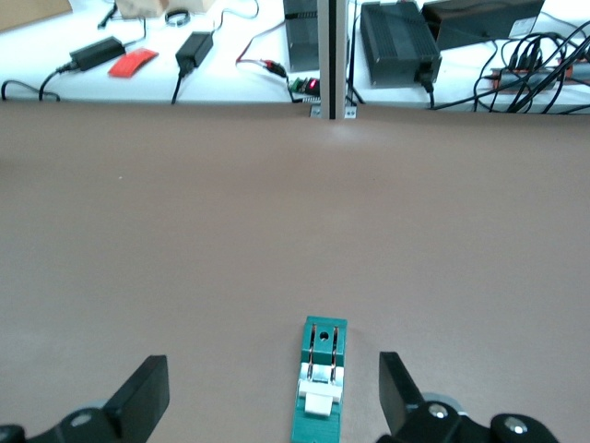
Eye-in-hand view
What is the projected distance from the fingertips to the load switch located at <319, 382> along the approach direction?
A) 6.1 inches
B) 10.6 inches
A) 6.1 inches

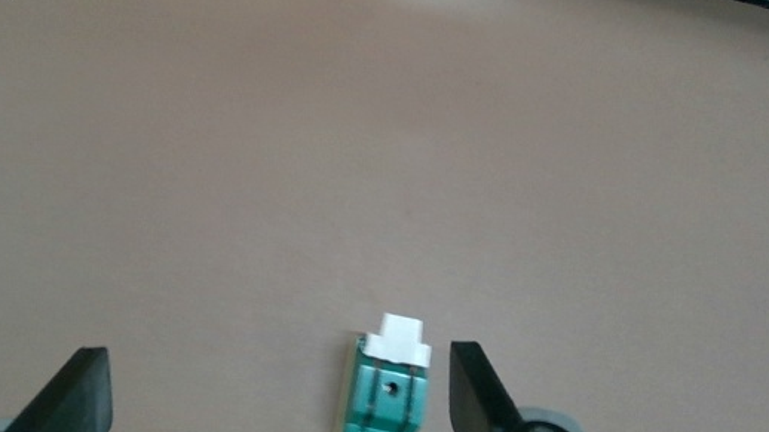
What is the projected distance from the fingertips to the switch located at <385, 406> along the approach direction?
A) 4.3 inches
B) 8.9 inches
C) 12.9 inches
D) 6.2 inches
D) 6.2 inches

